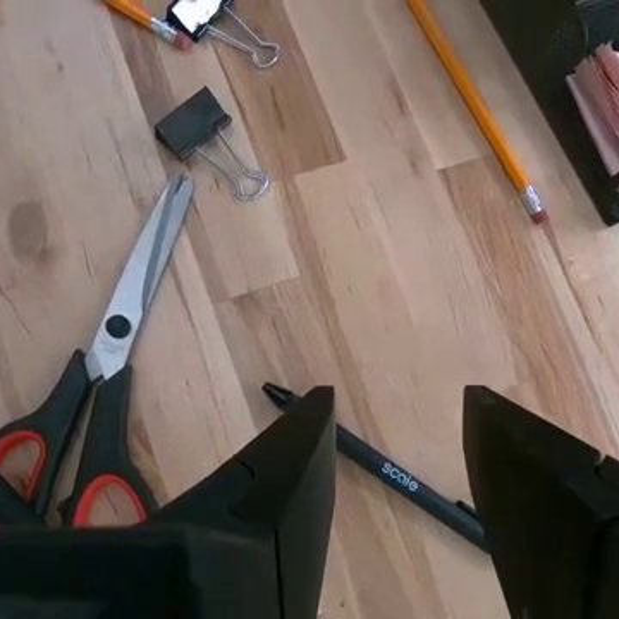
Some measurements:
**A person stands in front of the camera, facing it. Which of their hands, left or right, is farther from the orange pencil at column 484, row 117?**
right

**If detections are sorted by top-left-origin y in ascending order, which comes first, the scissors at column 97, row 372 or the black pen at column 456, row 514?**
the scissors

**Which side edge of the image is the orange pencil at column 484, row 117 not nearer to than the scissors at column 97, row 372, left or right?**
left

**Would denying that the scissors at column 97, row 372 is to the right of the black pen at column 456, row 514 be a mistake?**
no

